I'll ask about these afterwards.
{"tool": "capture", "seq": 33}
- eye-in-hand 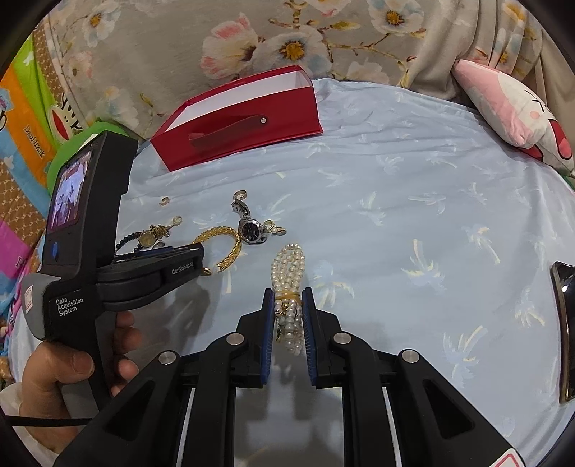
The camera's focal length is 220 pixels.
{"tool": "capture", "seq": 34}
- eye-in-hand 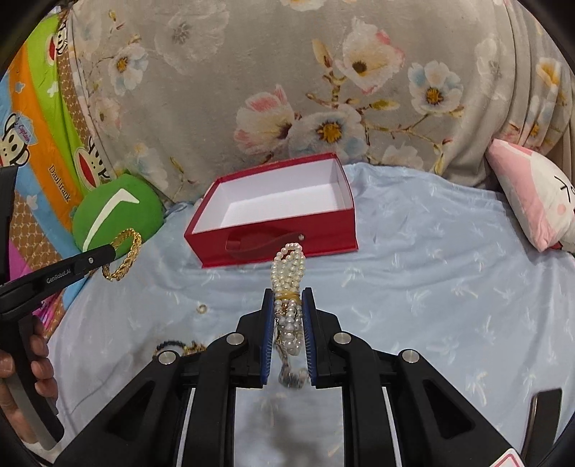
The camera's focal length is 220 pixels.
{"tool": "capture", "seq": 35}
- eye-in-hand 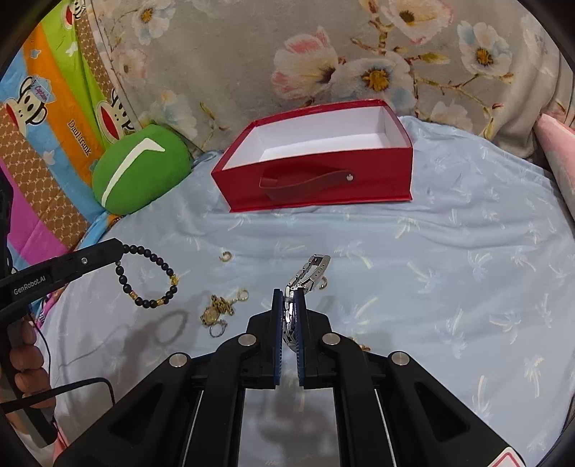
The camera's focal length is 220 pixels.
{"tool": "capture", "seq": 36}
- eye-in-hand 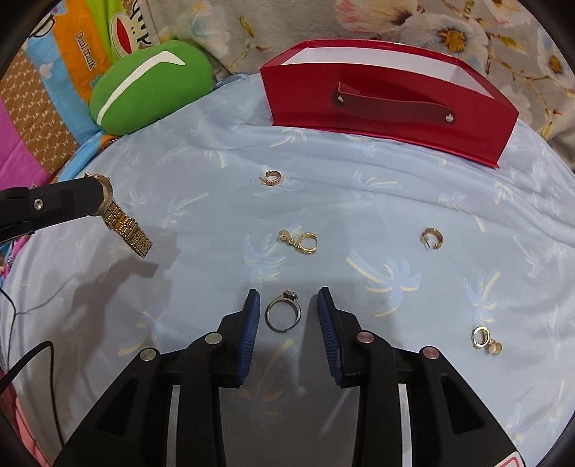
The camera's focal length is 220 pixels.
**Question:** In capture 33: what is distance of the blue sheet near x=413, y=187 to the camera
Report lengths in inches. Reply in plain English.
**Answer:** The depth is 9.3 inches.

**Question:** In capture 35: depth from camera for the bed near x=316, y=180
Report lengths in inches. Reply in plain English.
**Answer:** It's 11.9 inches away.

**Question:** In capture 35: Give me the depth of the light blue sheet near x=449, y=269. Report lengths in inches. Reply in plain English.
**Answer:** Approximately 8.4 inches.

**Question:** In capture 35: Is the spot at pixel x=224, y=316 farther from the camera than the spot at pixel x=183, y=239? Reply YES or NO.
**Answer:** NO

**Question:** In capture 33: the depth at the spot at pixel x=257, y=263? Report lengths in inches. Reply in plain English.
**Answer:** Roughly 8.0 inches.

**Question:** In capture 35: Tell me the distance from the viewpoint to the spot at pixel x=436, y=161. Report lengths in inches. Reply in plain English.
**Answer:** It's about 14.1 inches away.

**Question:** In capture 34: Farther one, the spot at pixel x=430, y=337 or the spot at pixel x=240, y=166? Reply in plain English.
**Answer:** I think the spot at pixel x=240, y=166.

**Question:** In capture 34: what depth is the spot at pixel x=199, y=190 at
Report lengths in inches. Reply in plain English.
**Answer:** 27.2 inches from the camera.

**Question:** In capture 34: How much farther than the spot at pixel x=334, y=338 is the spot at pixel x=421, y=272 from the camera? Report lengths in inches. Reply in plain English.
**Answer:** 9.7 inches more distance.

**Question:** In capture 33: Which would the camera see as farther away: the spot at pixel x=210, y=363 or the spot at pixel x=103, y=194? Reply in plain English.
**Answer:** The spot at pixel x=103, y=194, I'd say.

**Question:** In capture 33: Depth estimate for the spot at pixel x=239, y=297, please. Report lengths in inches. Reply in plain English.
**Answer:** Estimated at 7.1 inches.

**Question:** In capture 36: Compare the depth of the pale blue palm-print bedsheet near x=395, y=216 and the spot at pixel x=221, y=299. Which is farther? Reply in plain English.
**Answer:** the pale blue palm-print bedsheet near x=395, y=216

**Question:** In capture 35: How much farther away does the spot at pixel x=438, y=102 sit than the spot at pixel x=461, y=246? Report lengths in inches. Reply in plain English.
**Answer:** I'd say 5.9 inches.

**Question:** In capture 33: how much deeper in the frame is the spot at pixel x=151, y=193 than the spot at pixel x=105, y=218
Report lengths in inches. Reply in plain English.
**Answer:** Around 10.8 inches, I think.

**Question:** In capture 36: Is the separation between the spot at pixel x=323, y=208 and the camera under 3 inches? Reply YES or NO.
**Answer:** NO

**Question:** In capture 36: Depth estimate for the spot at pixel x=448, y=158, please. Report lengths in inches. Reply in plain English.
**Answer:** Estimated at 7.9 inches.

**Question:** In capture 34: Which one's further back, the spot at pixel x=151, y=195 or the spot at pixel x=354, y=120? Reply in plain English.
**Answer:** That would be the spot at pixel x=151, y=195.

